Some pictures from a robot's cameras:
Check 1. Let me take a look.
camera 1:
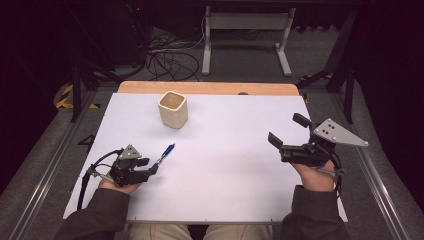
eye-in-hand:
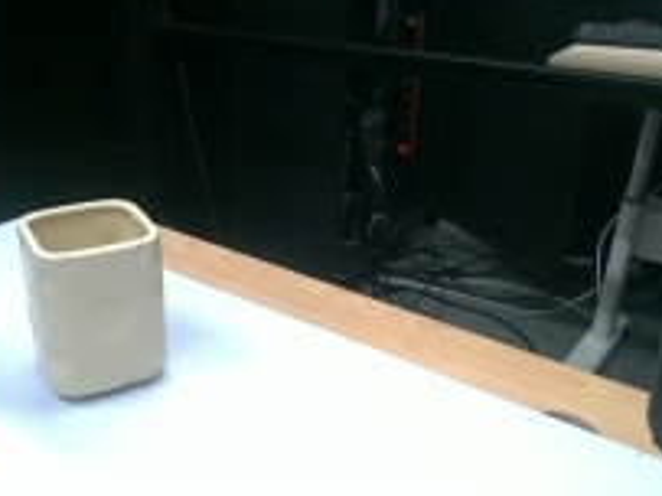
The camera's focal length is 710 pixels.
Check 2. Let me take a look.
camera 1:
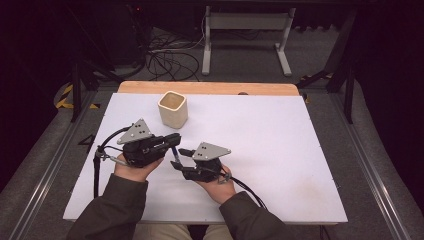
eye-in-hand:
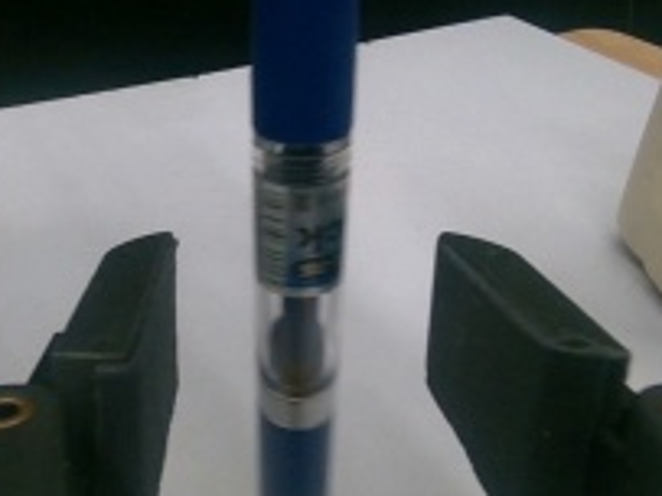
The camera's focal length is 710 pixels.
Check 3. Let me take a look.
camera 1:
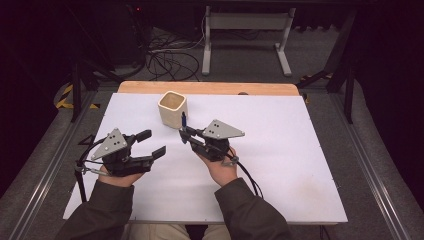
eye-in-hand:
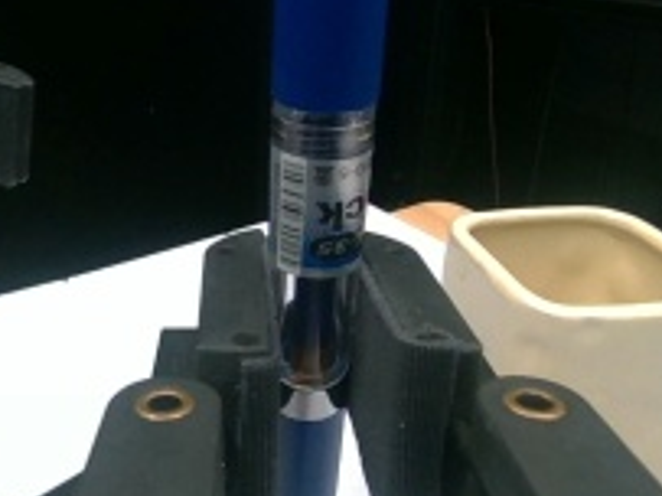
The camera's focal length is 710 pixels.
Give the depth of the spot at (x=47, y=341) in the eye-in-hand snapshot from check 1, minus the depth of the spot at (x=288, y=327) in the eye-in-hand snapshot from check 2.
347 millimeters
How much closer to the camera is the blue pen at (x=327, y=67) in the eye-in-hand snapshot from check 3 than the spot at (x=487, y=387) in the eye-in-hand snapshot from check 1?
464 millimeters
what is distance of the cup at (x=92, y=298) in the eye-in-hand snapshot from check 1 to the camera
418 millimeters
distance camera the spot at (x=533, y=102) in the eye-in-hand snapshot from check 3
1454 millimeters
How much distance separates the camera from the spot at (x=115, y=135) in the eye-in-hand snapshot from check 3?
1162 millimeters
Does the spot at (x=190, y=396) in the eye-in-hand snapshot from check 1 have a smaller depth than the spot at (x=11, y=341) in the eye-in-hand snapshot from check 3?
no
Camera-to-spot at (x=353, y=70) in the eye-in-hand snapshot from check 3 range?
69 millimeters
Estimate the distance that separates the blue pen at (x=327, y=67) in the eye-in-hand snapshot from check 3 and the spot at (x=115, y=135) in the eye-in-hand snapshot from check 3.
1166 millimeters
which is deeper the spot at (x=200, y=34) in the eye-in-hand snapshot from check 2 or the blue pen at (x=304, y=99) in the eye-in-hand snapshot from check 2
the spot at (x=200, y=34) in the eye-in-hand snapshot from check 2
